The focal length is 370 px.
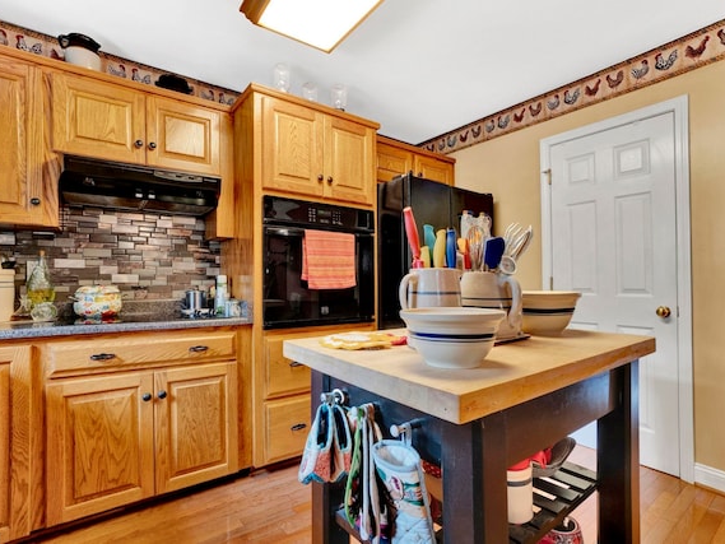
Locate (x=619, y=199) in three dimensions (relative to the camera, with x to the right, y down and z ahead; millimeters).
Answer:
(1590, -448, 2274)

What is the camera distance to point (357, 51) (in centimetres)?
217

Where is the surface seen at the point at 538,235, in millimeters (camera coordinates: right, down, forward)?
(1306, -274, 2744)

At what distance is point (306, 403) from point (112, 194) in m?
1.57

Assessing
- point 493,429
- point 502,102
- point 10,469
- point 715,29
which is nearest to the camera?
point 493,429

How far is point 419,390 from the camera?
23.0 inches

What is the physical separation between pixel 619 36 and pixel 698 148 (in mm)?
749

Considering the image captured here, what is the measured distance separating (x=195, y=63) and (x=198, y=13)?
18.8 inches

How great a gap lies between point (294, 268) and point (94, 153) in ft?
3.84

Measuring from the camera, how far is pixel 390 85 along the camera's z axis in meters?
2.55

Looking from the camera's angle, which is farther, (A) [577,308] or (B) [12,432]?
(A) [577,308]

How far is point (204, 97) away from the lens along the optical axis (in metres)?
2.54

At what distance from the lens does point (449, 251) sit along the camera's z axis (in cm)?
90

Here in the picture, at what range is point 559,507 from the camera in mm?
880

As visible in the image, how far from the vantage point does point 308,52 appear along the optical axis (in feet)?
7.17

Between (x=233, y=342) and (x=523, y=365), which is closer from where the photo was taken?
(x=523, y=365)

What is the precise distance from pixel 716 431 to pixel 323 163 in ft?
8.54

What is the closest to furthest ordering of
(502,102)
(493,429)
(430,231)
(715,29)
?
1. (493,429)
2. (430,231)
3. (715,29)
4. (502,102)

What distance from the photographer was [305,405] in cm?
223

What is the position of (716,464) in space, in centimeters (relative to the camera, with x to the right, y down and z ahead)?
(182, 99, 189)

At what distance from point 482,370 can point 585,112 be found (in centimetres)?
255

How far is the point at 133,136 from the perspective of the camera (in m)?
2.04

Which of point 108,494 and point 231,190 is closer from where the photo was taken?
point 108,494
